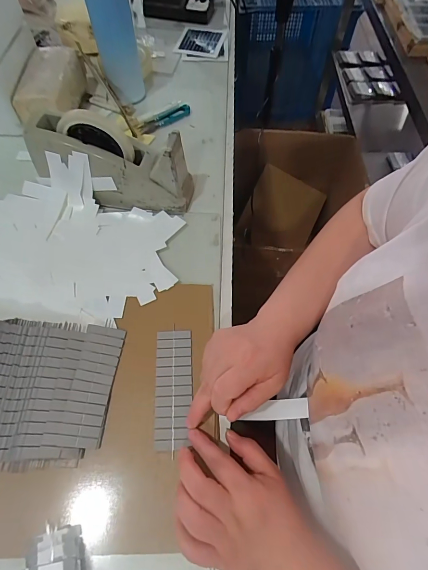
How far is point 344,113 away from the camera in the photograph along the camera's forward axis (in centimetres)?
157.0

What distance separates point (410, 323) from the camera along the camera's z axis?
24.1 cm

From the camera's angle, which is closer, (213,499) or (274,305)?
(213,499)

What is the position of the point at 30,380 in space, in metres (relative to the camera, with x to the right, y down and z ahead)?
(-0.184, 0.096, 0.332)

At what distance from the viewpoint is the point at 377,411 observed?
25.0 cm

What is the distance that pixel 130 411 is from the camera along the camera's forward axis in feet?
1.140

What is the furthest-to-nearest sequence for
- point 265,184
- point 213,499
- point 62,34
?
1. point 265,184
2. point 62,34
3. point 213,499

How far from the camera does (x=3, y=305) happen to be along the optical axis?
0.402 m

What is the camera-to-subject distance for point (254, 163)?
1.034 meters

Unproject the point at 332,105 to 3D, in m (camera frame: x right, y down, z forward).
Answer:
(0.554, -0.844, 1.556)

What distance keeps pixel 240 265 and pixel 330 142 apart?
0.509 m

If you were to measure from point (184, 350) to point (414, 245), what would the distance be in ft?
0.819

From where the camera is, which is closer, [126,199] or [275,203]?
[126,199]

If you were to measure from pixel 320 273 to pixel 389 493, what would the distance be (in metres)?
0.230

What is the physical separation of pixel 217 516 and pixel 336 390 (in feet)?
0.478

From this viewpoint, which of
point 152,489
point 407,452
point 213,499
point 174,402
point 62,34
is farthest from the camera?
point 62,34

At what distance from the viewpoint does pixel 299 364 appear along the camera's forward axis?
1.415 ft

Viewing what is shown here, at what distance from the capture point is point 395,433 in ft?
0.768

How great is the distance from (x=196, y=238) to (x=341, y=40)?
4.481 feet

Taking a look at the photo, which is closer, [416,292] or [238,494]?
[416,292]

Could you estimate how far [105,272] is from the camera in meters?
0.425

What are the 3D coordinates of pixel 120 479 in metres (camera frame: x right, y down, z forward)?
(-0.090, 0.188, 0.320)

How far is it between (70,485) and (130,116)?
0.554 m
